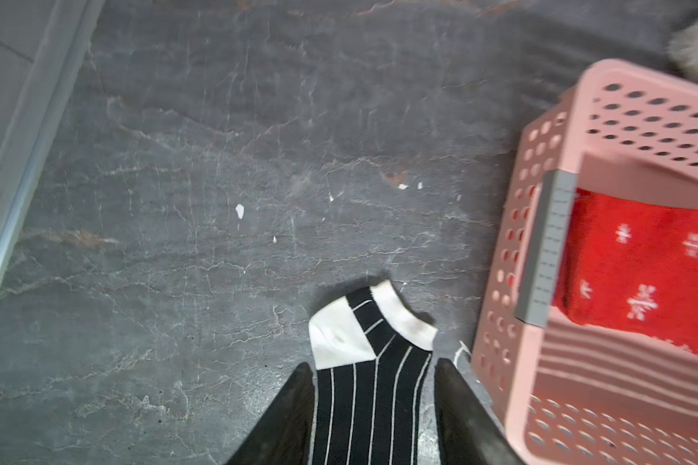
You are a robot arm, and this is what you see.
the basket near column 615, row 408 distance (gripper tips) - 255 mm.
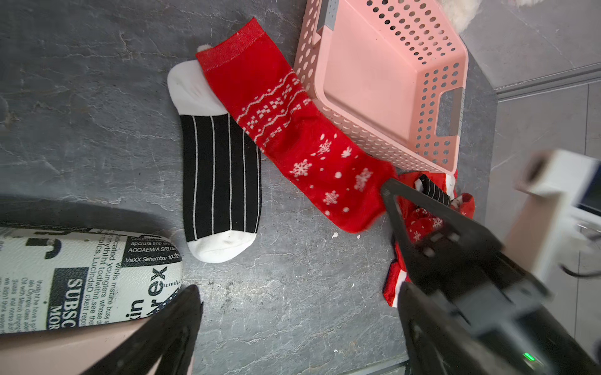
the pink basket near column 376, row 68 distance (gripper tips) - 362 mm.
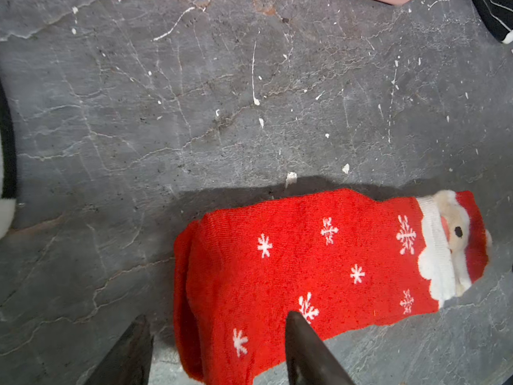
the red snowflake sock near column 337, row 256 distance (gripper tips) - 87 mm.
